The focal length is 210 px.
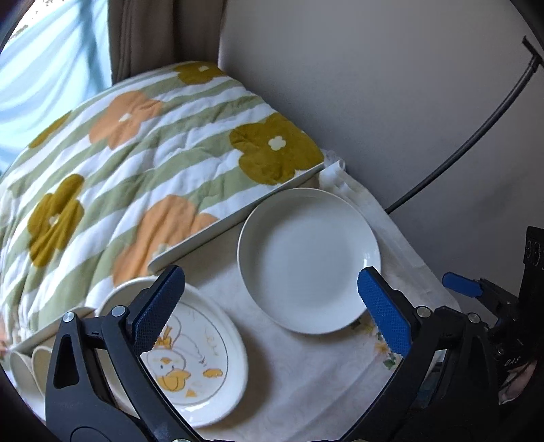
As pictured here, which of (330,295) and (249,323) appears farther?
(330,295)

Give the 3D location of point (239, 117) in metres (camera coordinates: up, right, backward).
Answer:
(0.341, -0.123, -0.718)

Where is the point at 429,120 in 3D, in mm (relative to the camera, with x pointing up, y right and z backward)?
(228, 405, -386)

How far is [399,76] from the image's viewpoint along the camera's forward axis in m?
0.385

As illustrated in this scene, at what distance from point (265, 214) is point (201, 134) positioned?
1.609 feet

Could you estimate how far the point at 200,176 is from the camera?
579 millimetres

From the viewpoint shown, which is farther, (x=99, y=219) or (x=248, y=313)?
(x=99, y=219)

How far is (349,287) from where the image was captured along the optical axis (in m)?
0.293

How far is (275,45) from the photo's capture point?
61.9 cm

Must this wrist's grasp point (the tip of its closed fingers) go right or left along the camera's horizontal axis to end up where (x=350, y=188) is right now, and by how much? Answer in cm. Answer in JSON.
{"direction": "right", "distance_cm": 11.8}

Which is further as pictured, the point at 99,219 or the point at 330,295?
the point at 99,219

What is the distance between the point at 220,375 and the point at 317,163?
0.613m

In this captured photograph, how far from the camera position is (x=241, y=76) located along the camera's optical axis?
2.865 feet

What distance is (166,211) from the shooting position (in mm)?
507

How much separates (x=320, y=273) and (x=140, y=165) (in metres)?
0.596

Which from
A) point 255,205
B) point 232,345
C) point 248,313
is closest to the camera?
point 232,345

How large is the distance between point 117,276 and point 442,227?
0.956 m

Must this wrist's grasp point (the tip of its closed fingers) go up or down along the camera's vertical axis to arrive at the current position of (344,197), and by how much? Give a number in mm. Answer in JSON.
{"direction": "up", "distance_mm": 53}

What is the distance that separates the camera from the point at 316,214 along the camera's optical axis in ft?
1.084

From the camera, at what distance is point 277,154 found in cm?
64.9

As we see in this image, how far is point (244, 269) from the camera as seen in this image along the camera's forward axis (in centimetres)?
26.5

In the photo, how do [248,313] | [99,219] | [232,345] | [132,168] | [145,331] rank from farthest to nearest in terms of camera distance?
[132,168] → [99,219] → [248,313] → [232,345] → [145,331]

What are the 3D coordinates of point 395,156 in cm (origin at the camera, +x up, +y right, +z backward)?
(15.8, 37.1, -53.8)

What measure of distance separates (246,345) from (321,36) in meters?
0.779

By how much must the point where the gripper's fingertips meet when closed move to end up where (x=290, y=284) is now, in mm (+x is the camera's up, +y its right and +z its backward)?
(-72, 26, -151)

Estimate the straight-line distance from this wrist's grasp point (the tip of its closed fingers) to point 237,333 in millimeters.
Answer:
141

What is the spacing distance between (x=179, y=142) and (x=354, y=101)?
580 millimetres
